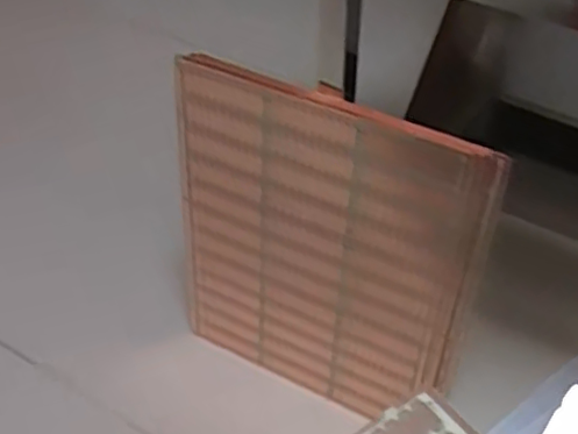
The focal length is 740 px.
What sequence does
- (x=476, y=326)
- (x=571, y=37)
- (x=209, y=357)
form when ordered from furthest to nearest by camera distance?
(x=571, y=37)
(x=209, y=357)
(x=476, y=326)

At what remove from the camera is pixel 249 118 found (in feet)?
2.70

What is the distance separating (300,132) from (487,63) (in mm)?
646

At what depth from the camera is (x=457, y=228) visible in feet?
2.43

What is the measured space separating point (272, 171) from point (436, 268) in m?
0.21

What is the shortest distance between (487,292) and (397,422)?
1.859 ft

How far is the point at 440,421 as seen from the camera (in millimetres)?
440

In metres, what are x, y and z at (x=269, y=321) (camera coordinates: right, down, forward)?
(-0.026, 0.141, 0.994)

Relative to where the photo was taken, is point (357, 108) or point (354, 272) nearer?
point (357, 108)

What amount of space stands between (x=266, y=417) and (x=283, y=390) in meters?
0.05

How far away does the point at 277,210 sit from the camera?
2.861 feet

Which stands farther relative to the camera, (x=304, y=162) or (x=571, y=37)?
(x=571, y=37)

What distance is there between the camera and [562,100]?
1.32 metres

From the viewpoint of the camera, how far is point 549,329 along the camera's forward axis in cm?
100.8

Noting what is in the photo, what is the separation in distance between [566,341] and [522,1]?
55.0 centimetres

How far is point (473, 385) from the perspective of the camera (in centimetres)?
103.6

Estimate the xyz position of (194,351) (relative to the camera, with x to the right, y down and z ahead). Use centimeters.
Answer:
(-13.9, 20.0, 110.0)

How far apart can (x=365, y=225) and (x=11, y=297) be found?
968 millimetres

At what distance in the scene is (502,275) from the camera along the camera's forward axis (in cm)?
97.6

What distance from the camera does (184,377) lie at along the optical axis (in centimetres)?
112.6

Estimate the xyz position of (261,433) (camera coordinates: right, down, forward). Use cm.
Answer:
(-4.0, 31.4, 107.4)

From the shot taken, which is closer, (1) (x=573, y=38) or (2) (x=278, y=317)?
(2) (x=278, y=317)

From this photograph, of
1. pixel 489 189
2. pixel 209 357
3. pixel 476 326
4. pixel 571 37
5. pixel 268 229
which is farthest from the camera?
pixel 571 37
